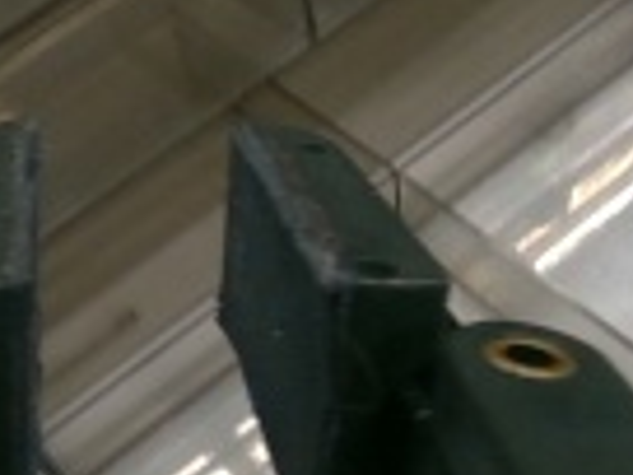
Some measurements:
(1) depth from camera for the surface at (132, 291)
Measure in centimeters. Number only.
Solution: 18.6
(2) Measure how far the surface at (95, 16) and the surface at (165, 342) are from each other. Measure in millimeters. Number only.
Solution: 66
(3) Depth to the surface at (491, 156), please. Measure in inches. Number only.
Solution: 7.7
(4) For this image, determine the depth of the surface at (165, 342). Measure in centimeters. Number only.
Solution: 17.9
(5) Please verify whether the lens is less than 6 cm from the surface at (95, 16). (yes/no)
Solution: no
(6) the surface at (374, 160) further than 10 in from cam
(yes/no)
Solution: no
